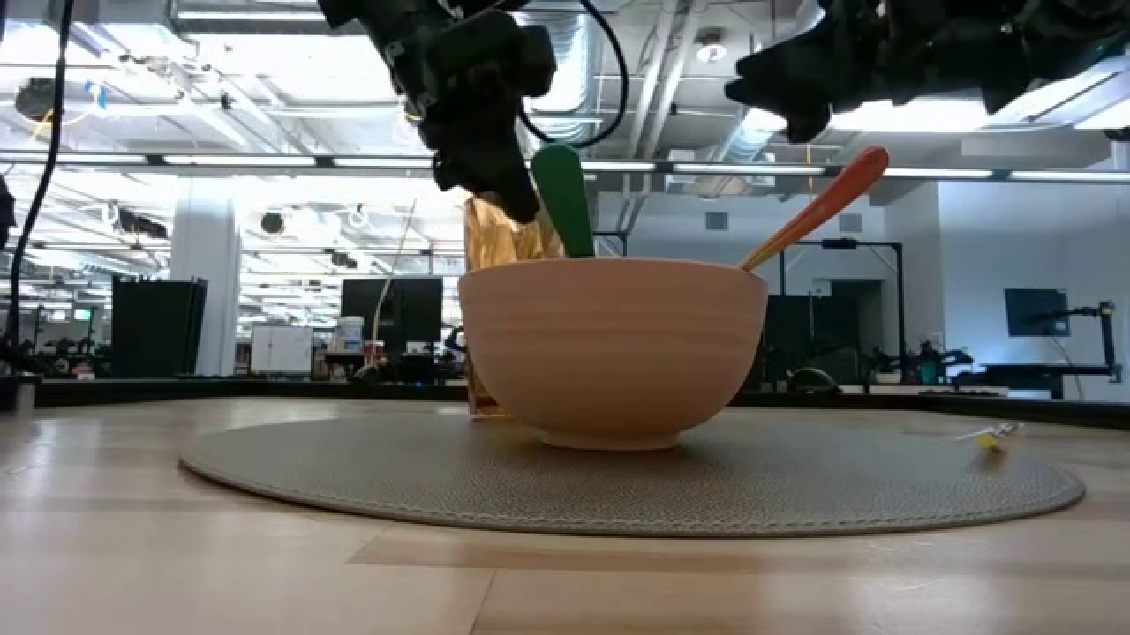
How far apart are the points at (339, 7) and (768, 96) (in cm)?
33.6
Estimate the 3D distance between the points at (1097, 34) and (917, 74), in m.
0.108
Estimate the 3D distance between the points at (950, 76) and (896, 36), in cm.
11.4
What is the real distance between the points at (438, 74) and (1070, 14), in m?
0.434
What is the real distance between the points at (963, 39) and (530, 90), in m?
0.319
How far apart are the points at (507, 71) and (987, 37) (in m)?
0.350
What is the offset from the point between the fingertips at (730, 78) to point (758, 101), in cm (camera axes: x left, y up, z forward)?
-2.8, -1.1, 1.8
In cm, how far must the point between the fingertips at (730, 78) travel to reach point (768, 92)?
4.2
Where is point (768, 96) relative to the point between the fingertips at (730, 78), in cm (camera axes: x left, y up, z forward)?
-3.7, -0.6, 1.9
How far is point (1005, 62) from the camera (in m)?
0.425
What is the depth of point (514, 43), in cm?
33.2
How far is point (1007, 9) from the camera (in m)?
0.439
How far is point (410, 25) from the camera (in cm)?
39.1
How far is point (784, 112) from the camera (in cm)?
47.2
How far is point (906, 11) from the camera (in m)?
0.356
